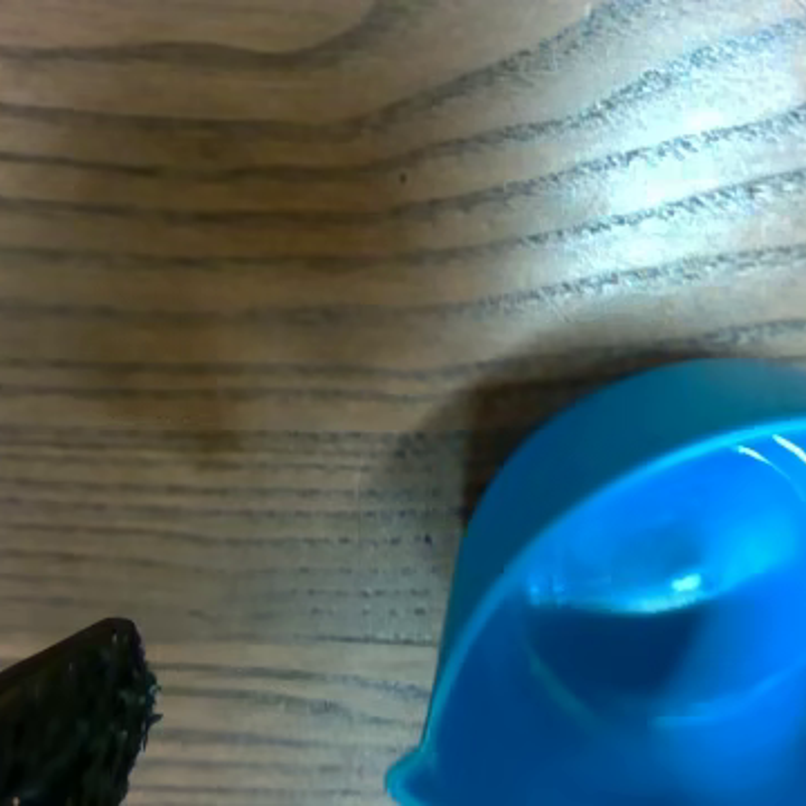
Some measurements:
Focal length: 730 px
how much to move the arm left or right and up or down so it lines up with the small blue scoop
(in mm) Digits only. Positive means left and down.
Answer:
-38, -5
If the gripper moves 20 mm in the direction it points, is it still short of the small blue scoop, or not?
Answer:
yes
